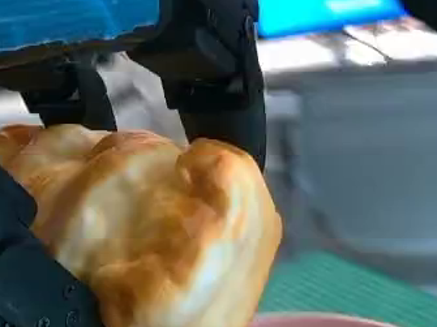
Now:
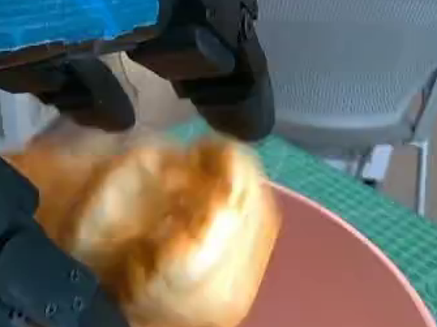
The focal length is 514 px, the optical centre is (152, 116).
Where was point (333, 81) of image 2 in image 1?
[410, 203]
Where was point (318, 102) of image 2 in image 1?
[399, 227]
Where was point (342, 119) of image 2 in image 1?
[428, 242]
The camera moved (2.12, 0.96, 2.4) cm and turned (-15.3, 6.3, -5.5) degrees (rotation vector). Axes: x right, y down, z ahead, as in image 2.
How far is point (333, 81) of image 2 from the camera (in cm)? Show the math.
Match in image 1: (410, 203)
Lens distortion: small
With the camera's turn undone = (410, 203) rotated by (15.3, -6.3, 5.5) degrees = (337, 84)
Parallax in x = 337 - 333 = 4 px, too small to triangulate
Estimated depth ≈ 111.8 cm
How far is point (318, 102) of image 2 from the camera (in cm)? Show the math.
Match in image 1: (399, 227)
Lens distortion: small
With the camera's turn undone = (399, 227) rotated by (15.3, -6.3, 5.5) degrees = (323, 105)
Parallax in x = 323 - 318 = 5 px, too small to triangulate
Estimated depth ≈ 114.0 cm
